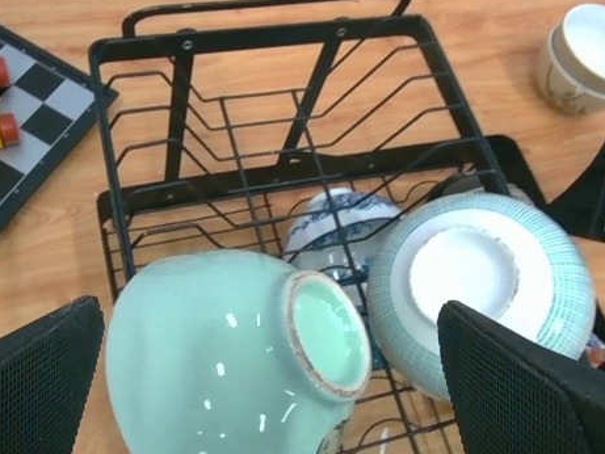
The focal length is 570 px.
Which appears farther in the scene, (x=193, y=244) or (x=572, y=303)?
(x=193, y=244)

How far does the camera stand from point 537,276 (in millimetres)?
253

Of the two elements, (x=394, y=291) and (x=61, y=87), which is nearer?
(x=394, y=291)

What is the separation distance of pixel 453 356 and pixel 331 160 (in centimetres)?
42.4

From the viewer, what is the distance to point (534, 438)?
0.314 ft

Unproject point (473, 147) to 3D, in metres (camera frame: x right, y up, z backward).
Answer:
(0.097, 0.045, -0.331)

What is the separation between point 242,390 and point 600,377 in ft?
0.42

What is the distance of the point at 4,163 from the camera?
492mm

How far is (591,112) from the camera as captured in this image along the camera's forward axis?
72.3 centimetres

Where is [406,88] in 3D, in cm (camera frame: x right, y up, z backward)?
(11.9, 16.0, -66.8)

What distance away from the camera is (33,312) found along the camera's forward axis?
46.3 centimetres

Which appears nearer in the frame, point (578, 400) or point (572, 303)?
point (578, 400)

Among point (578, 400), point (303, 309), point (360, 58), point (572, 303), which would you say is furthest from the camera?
point (360, 58)

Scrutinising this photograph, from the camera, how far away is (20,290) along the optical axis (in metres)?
0.47

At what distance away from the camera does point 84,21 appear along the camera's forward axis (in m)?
0.60

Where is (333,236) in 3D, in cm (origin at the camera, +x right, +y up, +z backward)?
(2.3, -0.8, -43.7)

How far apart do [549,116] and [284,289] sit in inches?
23.64

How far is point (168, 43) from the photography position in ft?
1.03

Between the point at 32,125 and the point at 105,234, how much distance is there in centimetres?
13.6

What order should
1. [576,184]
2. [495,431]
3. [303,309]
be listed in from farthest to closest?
1. [576,184]
2. [303,309]
3. [495,431]

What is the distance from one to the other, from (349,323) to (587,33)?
1.933 feet

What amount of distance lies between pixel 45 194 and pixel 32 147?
44mm

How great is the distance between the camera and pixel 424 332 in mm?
262
